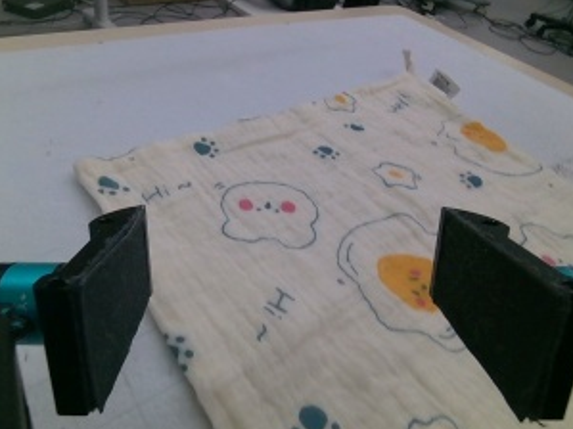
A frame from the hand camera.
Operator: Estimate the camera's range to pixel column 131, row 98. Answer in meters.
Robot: 0.280 m.
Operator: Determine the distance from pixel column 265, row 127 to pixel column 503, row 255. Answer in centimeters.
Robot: 22.4 cm.
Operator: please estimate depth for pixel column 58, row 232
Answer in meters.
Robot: 0.186 m.
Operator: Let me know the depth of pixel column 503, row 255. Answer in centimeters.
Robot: 8.2 cm.
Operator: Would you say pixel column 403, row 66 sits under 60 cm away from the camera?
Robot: Yes.
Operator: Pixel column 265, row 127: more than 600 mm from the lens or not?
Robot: No.
